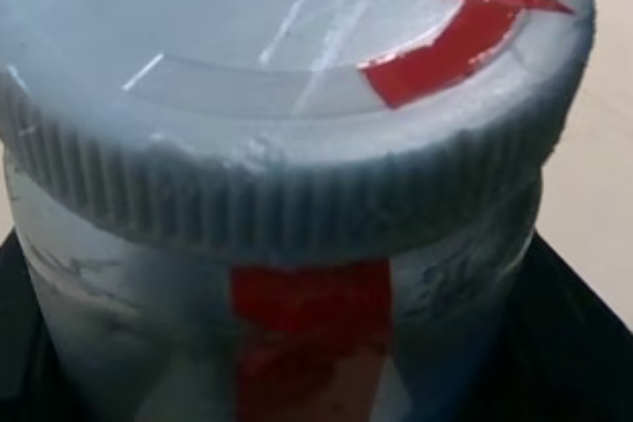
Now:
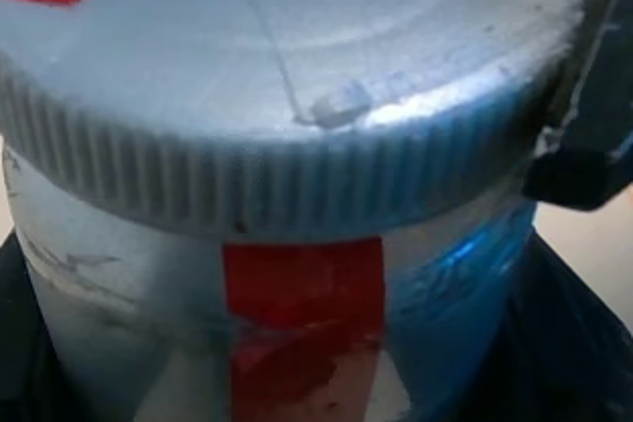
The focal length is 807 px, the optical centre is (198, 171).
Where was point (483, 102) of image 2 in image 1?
moved
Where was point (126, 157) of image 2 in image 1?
on the gripper
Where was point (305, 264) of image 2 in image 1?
moved
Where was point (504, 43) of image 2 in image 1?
moved
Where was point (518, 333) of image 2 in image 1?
on the gripper
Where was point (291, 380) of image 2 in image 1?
on the gripper
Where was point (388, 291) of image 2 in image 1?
on the gripper
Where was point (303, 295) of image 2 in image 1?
on the gripper
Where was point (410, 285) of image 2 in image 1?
on the gripper
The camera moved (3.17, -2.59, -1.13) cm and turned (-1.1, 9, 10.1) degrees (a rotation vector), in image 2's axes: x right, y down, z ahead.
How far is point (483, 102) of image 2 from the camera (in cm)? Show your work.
In image 1: it moved, so can't triangulate
Depth ≈ 6.0 cm
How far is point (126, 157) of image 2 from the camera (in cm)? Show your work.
In image 1: it moves with the camera, so can't triangulate
Depth ≈ 6.2 cm
